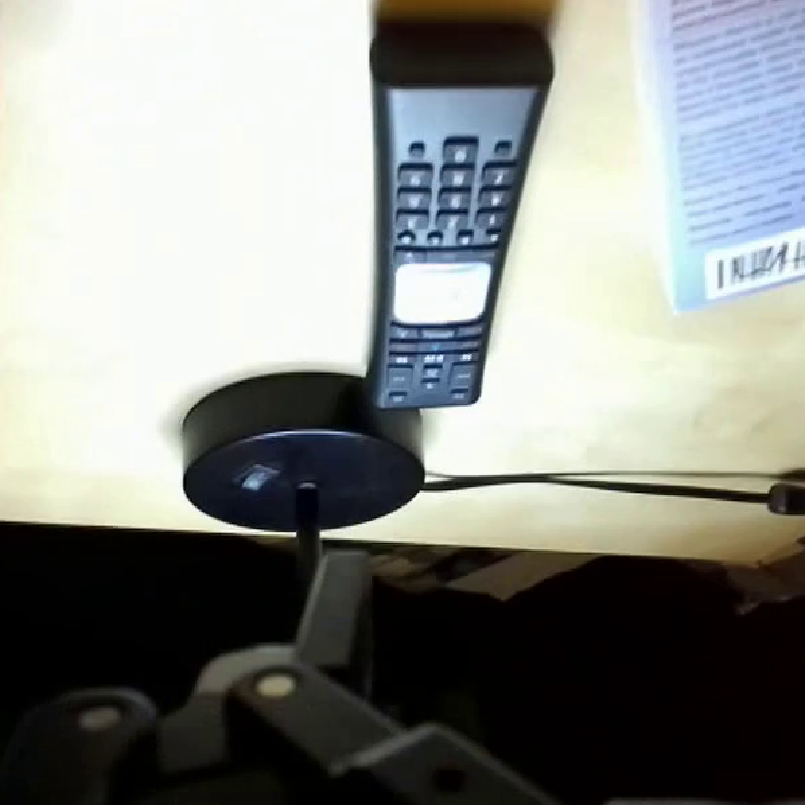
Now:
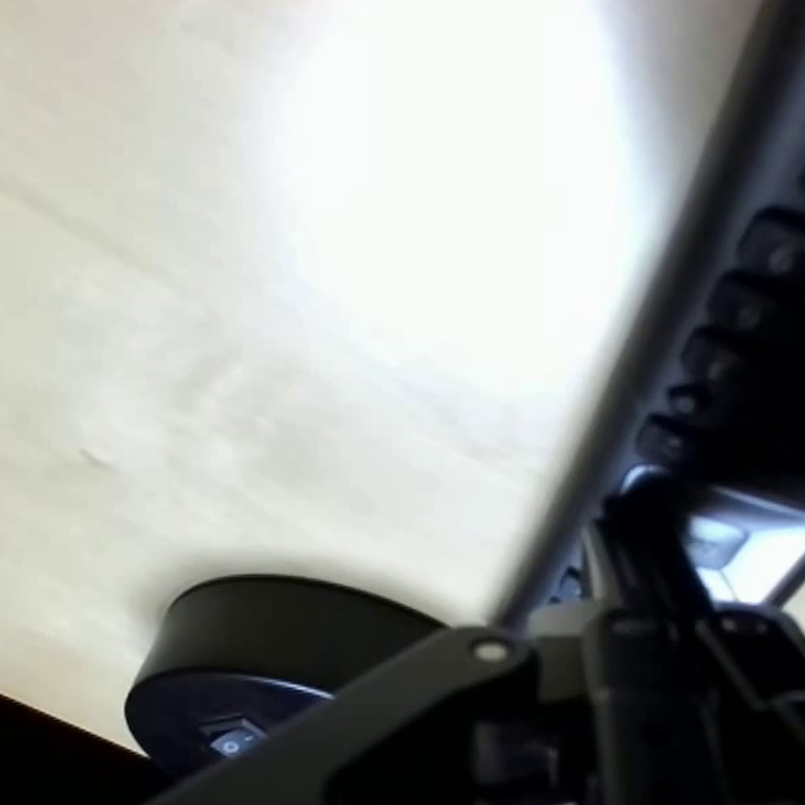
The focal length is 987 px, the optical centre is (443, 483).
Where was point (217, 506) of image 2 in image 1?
[197, 354]
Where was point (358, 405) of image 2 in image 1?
[259, 277]
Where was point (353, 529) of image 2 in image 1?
[277, 340]
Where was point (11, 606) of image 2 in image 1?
[82, 461]
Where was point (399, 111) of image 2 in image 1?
[235, 146]
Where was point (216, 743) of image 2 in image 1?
[245, 484]
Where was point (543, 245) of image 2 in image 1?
[321, 180]
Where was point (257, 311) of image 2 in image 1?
[192, 249]
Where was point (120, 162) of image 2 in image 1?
[104, 205]
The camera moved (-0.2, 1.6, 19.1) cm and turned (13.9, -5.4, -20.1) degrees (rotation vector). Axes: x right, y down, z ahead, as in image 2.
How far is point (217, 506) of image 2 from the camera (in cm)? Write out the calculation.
Match in image 1: (197, 354)
Lens distortion: small
Without the rotation = (197, 354) rotated by (-13.9, 5.4, 20.1) degrees = (311, 531)
Parallax in x = 311 - 217 = 94 px
Pixels from centre = 311 - 443 = -132 px
Depth = (focal length · move right - pixels from centre · move ahead) / parallax = (987 · (-0.2) - (-132) · 19.1) / 94 = (-197.4 - (-2521.2)) / 94 = 2323.8 / 94 = 24.7 cm
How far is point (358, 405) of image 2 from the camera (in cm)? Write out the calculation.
Match in image 1: (259, 277)
Lens distortion: small
Without the rotation = (259, 277) rotated by (-13.9, 5.4, 20.1) degrees = (394, 483)
Parallax in y = 483 - 405 = 78 px
Pixels from centre = 483 - 483 = 0 px
Depth = (focal length · move down - pixels from centre · move ahead) / parallax = (987 · 1.6 - 0 · 19.1) / 78 = (1579.2 - 0) / 78 = 1579.2 / 78 = 20.2 cm
